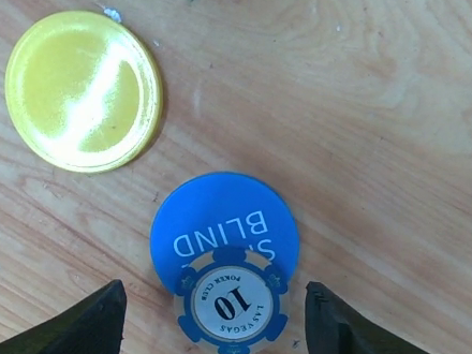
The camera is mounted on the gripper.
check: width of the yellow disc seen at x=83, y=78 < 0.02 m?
no
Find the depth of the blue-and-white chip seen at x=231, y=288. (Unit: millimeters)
155 mm
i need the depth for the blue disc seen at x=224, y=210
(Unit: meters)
0.152 m
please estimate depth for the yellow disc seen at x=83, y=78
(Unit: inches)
5.7 in
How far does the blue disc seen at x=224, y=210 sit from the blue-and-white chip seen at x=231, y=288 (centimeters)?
2.6 cm
